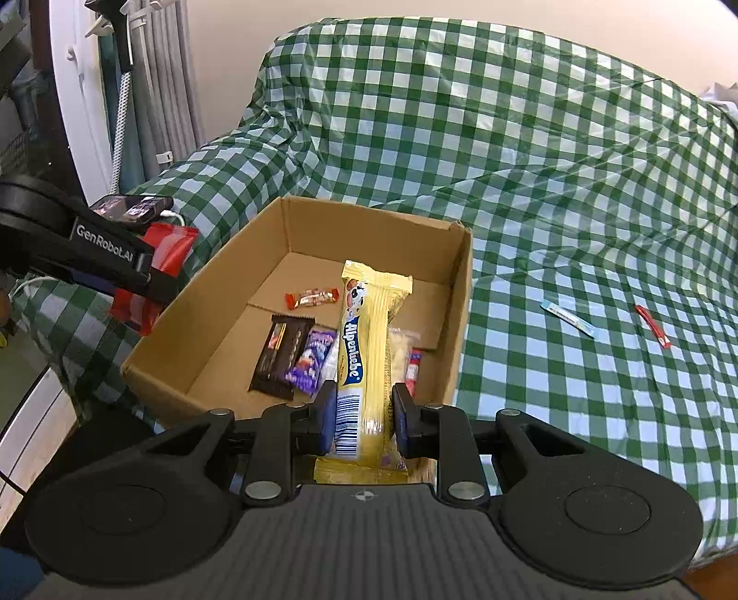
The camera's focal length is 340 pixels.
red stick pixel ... x=652, y=325
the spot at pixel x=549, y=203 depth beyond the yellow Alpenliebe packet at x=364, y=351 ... 43.0 cm.
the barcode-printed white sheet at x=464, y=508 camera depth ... Barcode-printed white sheet not found.
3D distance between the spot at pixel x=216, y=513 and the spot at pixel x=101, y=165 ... 123.4 cm.
